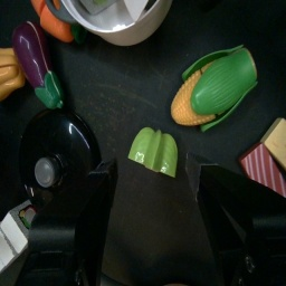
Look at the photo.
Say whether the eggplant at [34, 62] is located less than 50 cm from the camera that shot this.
Yes.
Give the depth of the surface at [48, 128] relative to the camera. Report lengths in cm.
21.4 cm.
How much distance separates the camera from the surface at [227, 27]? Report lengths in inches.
7.0 in.
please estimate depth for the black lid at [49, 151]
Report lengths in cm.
21.5 cm.
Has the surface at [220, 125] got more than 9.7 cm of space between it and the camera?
Yes.
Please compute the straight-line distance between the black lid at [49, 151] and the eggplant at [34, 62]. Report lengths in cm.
7.9 cm.
